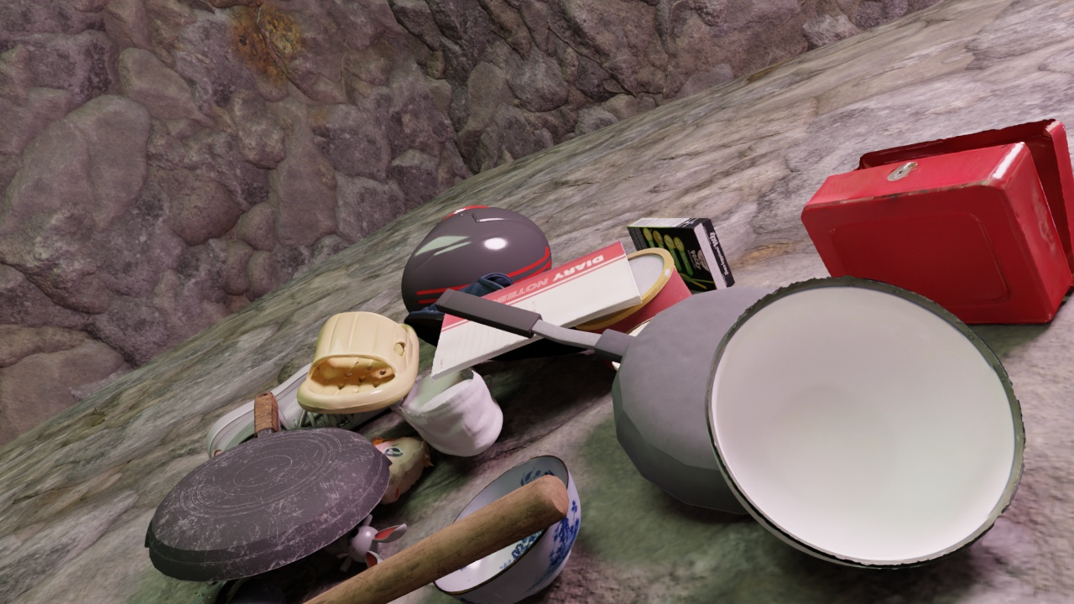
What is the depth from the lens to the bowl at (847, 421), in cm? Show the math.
Opposite edges: (707, 425), (1023, 425)
Real size across the view ~ 17.1 cm
Apparent size = 1023 - 707 = 316 px
Focal length ~ 770 px
Distance = focal length * real size / apparent size = 770 * 17.1 / 316 = 41.7 cm
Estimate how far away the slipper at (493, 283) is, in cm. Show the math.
Opposite edges: (405, 318), (581, 351)
Real size across the view ~ 21.4 cm
Apparent size = sqrt((581 - 405)**2 + (351 - 318)**2) = 179 px
Distance = focal length * real size / apparent size = 770 * 21.4 / 179 = 92.1 cm
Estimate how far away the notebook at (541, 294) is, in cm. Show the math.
Opposite edges: (437, 344), (632, 271)
Real size across the view ~ 20.9 cm
Apparent size = sqrt((632 - 437)**2 + (344 - 271)**2) = 208 px
Distance = focal length * real size / apparent size = 770 * 20.9 / 208 = 77.4 cm
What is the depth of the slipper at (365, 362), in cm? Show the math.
Opposite edges: (309, 368), (418, 368)
Real size across the view ~ 11.9 cm
Apparent size = 418 - 309 = 109 px
Distance = focal length * real size / apparent size = 770 * 11.9 / 109 = 84.1 cm
